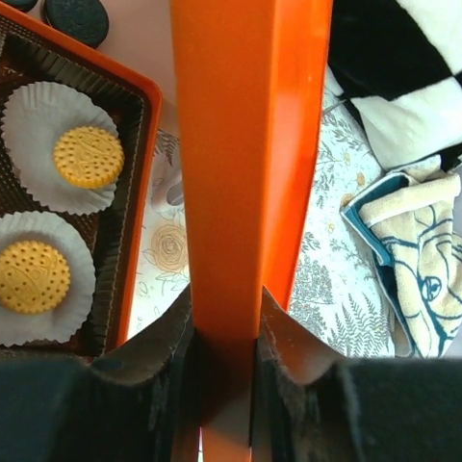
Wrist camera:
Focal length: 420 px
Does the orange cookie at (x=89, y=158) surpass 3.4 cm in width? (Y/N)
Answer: Y.
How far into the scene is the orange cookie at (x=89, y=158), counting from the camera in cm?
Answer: 29.0 cm.
